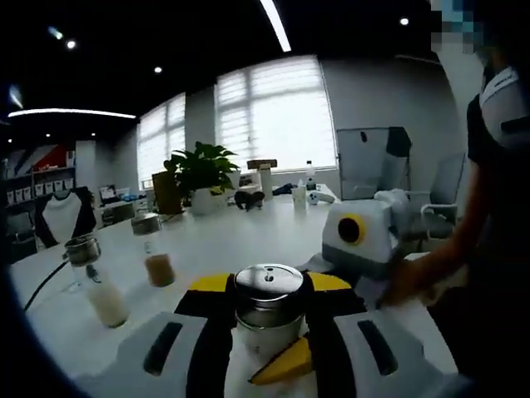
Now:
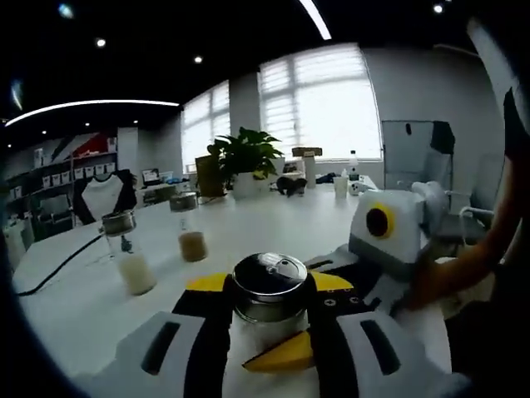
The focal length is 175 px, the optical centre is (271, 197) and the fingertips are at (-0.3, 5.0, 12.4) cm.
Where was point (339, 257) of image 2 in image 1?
[316, 266]
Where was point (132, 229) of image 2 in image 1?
[97, 258]
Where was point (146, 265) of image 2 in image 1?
[116, 294]
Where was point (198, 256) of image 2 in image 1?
[166, 281]
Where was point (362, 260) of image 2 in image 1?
[337, 266]
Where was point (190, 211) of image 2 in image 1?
[153, 233]
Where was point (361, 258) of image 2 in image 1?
[336, 265]
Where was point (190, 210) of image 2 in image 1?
[154, 232]
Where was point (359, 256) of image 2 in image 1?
[333, 263]
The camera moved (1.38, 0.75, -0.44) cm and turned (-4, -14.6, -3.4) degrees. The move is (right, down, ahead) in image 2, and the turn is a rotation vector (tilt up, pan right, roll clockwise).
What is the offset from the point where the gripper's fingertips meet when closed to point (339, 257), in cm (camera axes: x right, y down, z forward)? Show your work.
In image 1: (316, 266)
Lens distortion: too large to triangulate
Depth by eye ≈ 15.5 cm
Right of the camera ≈ 6.7 cm
Down from the camera ≈ 5.9 cm
From the fingertips = (right, down, depth) − fingertips = (6.7, 5.9, 15.5) − (-0.3, 5.0, 12.4) = (7.0, 0.9, 3.1) cm
Is that point where the fingertips would close? no
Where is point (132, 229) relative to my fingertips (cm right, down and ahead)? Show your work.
In image 1: (97, 258)
Lens distortion: too large to triangulate
Depth by eye ≈ 18.2 cm
Right of the camera ≈ -19.0 cm
Down from the camera ≈ 4.4 cm
From the fingertips = (right, down, depth) − fingertips = (-19.0, 4.4, 18.2) − (-0.3, 5.0, 12.4) = (-18.7, -0.6, 5.8) cm
Is that point where the fingertips would close? no
